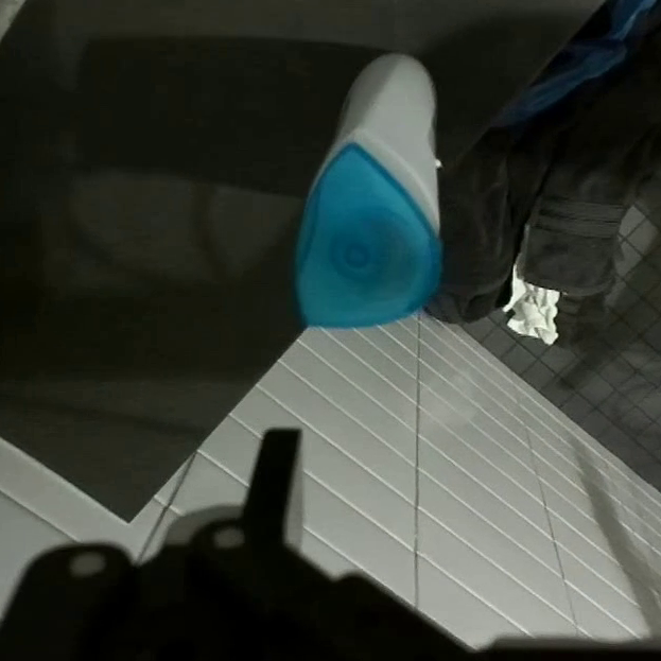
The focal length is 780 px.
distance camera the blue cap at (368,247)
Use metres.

roughly 0.202 m

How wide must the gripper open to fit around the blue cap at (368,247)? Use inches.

roughly 1.5 in

